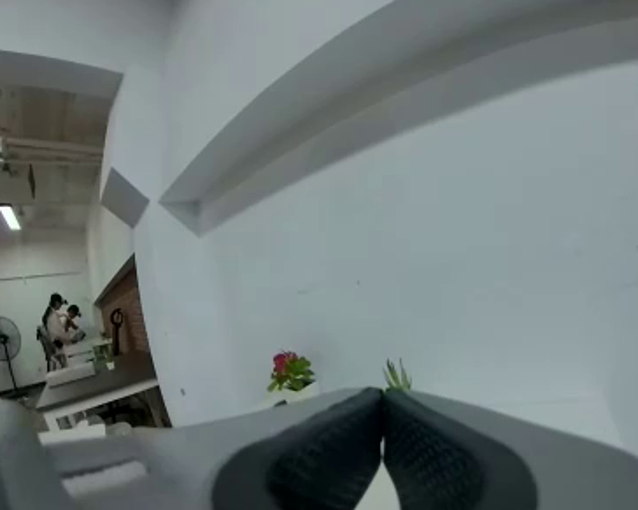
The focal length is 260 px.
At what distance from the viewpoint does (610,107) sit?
233mm

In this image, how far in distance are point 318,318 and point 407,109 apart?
21.25 inches

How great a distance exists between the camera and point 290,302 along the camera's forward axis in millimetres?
753

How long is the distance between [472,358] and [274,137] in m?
0.76

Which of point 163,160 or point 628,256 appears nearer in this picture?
point 628,256

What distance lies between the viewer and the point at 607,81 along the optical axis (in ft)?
0.75

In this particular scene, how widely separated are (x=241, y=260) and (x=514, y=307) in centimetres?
81.3

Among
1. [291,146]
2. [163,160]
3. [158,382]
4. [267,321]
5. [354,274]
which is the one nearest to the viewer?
[354,274]

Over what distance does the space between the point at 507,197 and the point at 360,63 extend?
0.40m

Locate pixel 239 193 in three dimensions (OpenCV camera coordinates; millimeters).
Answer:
(-276, -207, 910)

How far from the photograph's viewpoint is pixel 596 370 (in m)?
0.27

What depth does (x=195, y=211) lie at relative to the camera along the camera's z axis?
1.14m

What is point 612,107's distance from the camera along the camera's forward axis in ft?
0.76

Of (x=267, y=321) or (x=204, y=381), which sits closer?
(x=267, y=321)

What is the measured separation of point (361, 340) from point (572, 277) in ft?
1.49

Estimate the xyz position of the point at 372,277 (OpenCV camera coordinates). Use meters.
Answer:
(0.115, 0.050, 0.566)

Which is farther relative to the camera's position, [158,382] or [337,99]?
[158,382]

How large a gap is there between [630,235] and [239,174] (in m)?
1.04

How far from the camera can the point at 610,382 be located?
24.8 centimetres

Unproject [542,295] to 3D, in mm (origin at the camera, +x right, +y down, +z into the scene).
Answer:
(366, 69, 337)

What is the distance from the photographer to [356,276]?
0.59m

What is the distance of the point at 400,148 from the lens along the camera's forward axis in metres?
0.51

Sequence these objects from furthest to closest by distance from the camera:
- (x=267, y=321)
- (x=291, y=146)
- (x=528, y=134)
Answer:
(x=267, y=321)
(x=291, y=146)
(x=528, y=134)
